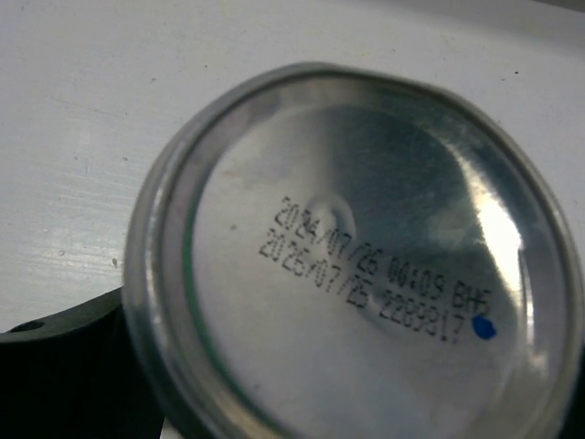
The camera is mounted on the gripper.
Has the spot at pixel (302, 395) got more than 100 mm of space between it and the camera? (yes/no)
Yes
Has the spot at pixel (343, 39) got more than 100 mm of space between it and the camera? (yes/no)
Yes
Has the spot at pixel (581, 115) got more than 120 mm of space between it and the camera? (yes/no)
Yes
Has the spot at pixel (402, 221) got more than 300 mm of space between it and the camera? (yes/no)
No
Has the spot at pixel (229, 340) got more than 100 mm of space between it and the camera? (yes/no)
Yes
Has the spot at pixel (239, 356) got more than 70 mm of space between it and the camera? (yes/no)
Yes
